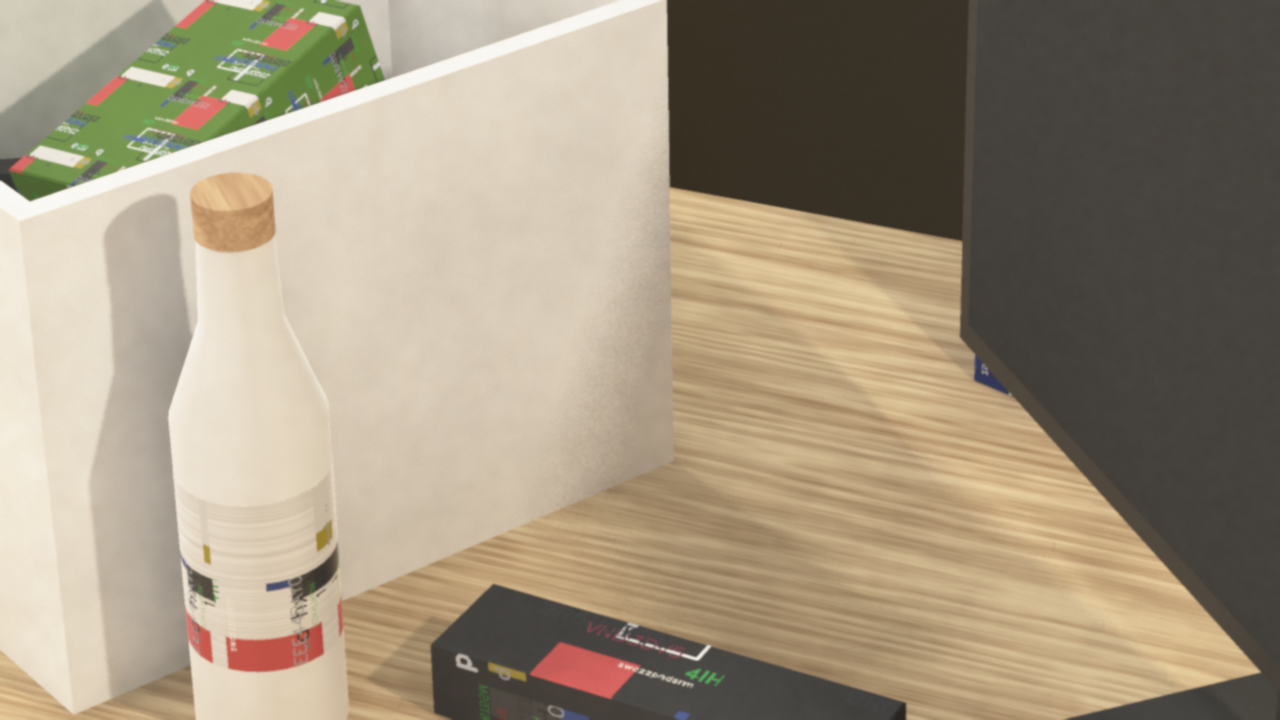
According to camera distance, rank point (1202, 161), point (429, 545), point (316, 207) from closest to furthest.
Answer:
point (1202, 161)
point (316, 207)
point (429, 545)

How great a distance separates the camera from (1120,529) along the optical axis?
1633 mm

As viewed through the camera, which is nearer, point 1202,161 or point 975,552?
point 1202,161

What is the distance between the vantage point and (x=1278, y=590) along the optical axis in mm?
1380

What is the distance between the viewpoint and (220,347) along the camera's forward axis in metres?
1.43

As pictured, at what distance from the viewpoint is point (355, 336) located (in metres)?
1.54

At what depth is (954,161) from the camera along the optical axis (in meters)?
2.17

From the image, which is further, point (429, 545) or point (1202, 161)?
point (429, 545)

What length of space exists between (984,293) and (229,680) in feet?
1.14

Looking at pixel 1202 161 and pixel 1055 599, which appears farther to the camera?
pixel 1055 599

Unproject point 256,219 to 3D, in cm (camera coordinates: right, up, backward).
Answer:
(-13.9, 5.1, -140.6)

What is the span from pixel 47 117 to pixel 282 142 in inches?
7.86

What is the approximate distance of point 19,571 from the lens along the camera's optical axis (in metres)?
1.53

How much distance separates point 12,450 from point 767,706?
306 millimetres

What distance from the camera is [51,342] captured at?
1.45 m

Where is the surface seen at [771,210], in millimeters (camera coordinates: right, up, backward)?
(64, 72, -1885)

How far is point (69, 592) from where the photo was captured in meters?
1.50

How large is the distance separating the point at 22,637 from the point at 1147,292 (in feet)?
1.53

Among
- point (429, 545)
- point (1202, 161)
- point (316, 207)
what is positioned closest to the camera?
point (1202, 161)

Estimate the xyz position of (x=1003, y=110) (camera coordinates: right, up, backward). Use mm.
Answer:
(143, 98, -1531)

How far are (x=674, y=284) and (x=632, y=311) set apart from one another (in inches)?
7.47

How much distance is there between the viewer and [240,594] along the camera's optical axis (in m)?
1.47

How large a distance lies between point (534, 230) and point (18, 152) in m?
0.23
